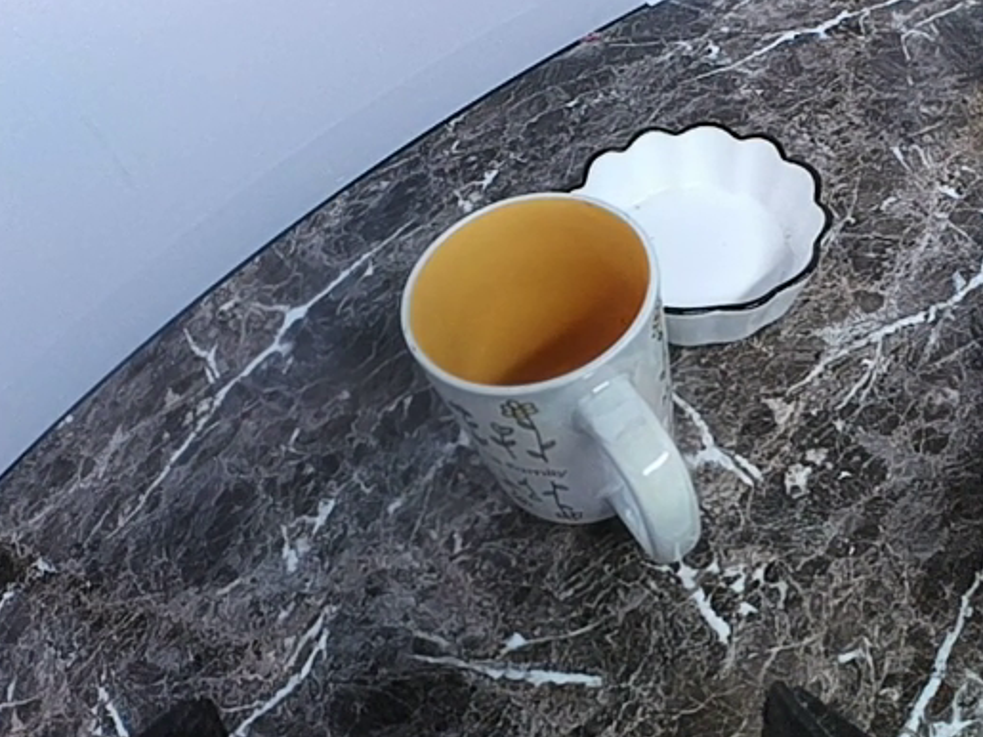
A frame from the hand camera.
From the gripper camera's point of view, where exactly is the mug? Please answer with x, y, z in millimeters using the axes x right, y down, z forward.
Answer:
(21, -36, 264)
